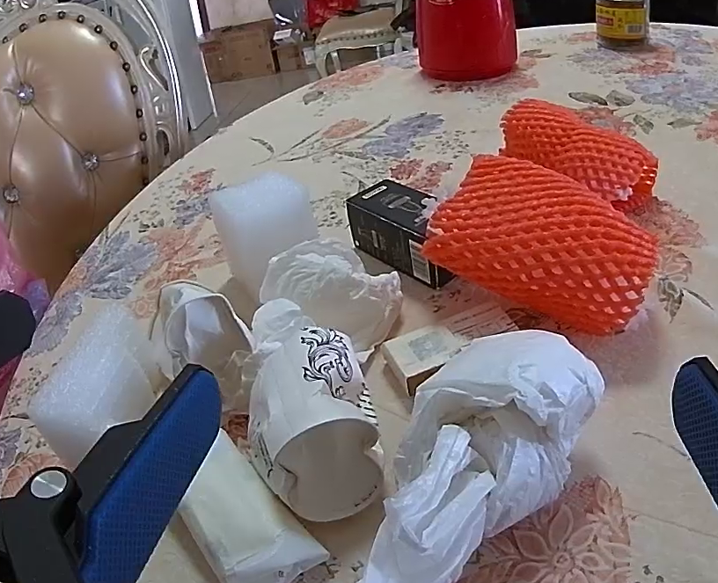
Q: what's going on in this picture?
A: a gripper with blue pads is over a round table with a floral cloth, which is littered with a crumpled paper cup, white plastic bags, foam pieces, small boxes and orange foam netting.
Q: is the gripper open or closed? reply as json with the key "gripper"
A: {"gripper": "open"}
Q: Is distance camera to the white plastic bag seen at (489,455) smaller than 410 mm? Yes or no?
A: Yes
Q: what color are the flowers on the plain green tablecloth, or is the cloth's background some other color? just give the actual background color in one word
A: cream
